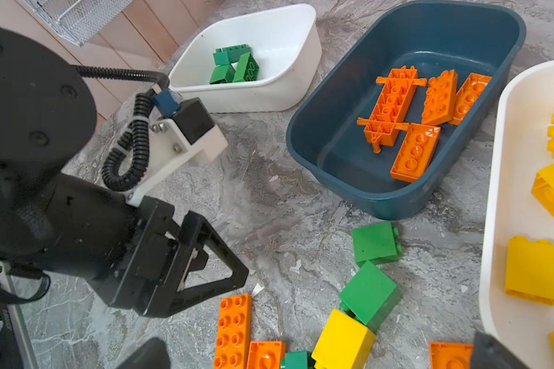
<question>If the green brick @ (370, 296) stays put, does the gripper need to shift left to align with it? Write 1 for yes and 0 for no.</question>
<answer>0</answer>
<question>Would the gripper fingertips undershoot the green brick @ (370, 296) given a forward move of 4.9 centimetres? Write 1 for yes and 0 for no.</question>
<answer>1</answer>
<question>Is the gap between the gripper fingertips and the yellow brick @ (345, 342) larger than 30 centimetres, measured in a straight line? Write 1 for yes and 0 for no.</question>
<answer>0</answer>
